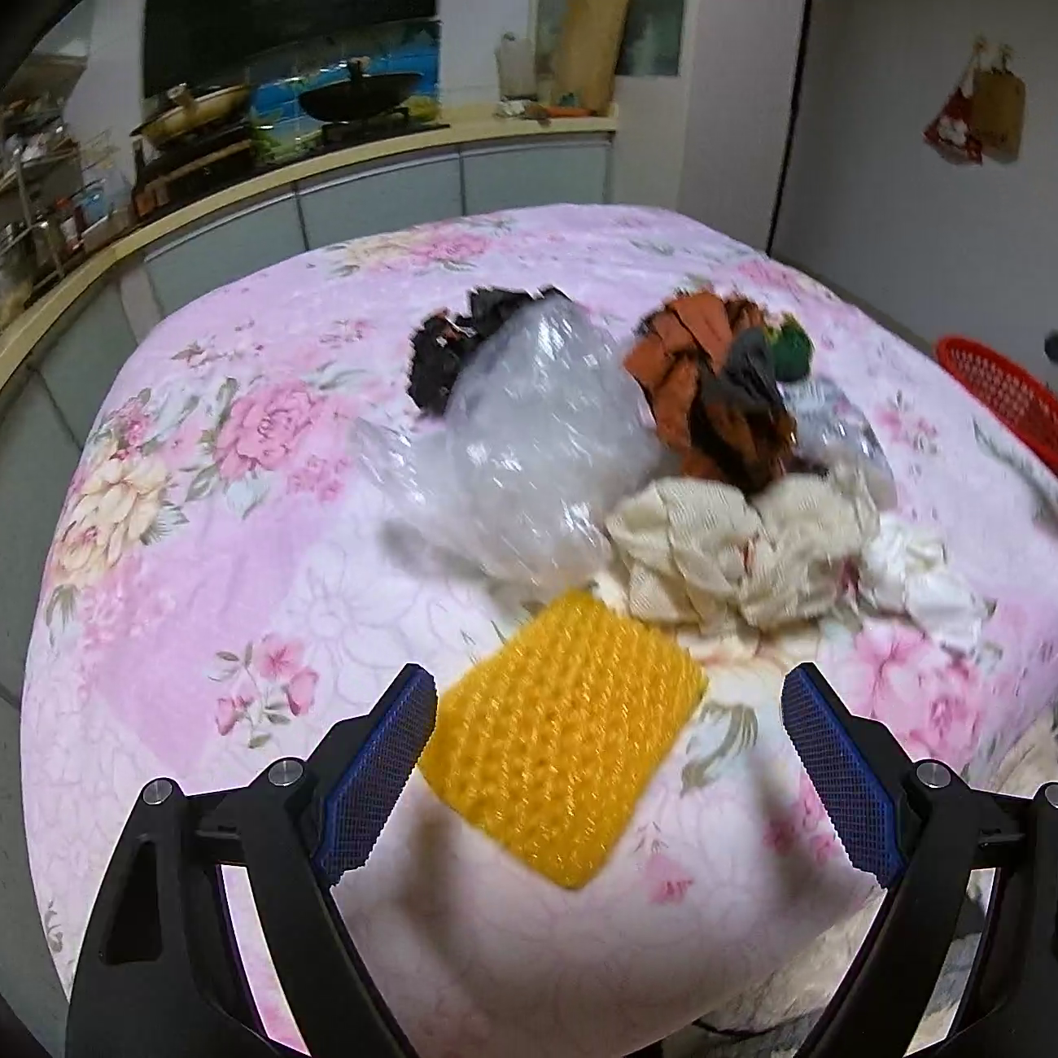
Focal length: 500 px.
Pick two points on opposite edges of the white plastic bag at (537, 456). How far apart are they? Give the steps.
Real size: about 8.7 cm
Edges: (422, 535), (639, 388)
Apparent size = sqrt((639 - 422)^2 + (535 - 388)^2) = 262 px
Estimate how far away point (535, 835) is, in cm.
11.5
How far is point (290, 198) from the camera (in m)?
0.690
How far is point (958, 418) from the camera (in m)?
0.274
